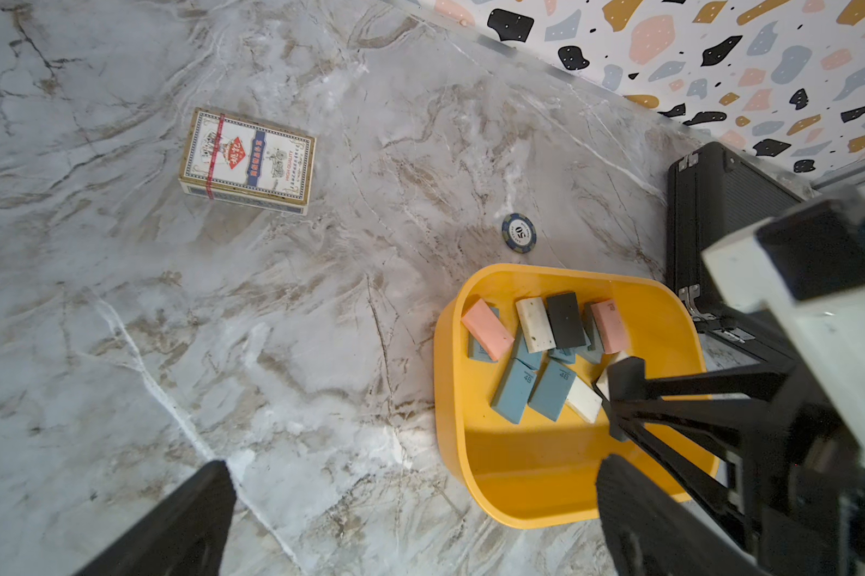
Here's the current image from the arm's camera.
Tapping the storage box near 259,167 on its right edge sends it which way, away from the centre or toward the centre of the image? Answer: Away from the centre
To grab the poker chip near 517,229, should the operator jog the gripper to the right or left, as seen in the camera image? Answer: Right
